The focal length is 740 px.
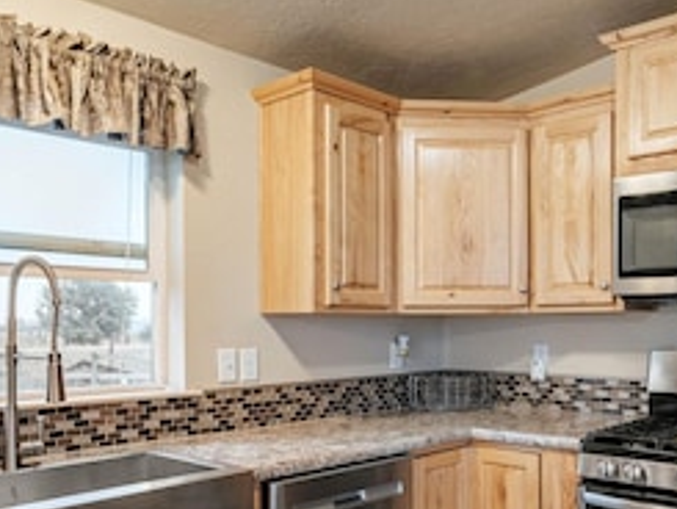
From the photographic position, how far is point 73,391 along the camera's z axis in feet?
7.99

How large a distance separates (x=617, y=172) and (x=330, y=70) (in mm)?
1252

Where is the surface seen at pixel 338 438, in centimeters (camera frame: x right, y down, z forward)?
(1, 65, 251)

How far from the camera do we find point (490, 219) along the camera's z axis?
2.93 metres

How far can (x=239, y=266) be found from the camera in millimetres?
2837

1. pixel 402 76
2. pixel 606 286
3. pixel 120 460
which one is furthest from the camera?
pixel 402 76

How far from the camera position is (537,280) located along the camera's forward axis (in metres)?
2.87

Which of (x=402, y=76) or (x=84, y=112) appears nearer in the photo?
(x=84, y=112)

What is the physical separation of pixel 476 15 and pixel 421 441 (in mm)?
1557

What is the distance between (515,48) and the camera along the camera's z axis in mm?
3074

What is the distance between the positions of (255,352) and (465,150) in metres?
1.15

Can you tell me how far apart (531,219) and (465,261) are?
12.2 inches

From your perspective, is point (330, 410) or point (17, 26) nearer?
point (17, 26)

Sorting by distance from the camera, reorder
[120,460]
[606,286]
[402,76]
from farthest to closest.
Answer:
1. [402,76]
2. [606,286]
3. [120,460]

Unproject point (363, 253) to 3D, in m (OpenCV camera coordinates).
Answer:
(0.11, 0.01, 2.85)

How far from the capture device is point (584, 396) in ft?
9.99

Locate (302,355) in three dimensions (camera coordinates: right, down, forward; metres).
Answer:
(-0.13, 0.42, 3.00)

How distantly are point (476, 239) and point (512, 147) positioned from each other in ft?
1.27

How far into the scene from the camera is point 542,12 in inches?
110

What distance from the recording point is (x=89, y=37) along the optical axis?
248 centimetres

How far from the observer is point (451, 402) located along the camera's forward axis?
11.0 feet

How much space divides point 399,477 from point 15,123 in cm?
162

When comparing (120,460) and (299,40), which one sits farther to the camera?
(299,40)
